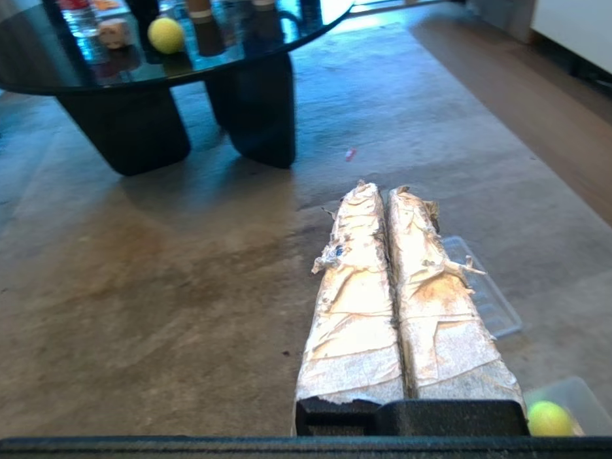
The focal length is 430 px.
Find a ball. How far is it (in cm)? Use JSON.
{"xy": [166, 35], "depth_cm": 82.6}
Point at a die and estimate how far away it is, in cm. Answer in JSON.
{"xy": [114, 33], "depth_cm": 89.1}
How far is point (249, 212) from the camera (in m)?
1.165
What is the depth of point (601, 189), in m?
1.143
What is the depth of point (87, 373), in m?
0.849
